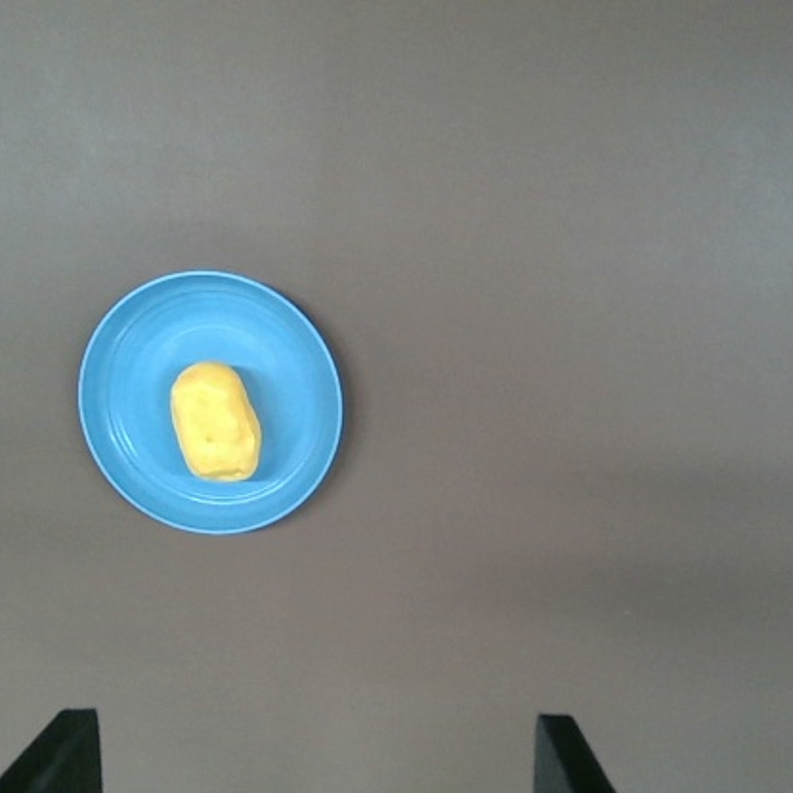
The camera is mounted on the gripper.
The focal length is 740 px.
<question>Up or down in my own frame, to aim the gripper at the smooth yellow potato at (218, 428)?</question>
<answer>up</answer>
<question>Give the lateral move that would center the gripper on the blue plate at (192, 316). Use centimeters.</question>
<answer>12.1 left</answer>
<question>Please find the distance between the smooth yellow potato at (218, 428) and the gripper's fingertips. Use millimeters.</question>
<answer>386</answer>
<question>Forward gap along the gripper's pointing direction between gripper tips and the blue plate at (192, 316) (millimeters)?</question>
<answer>407</answer>
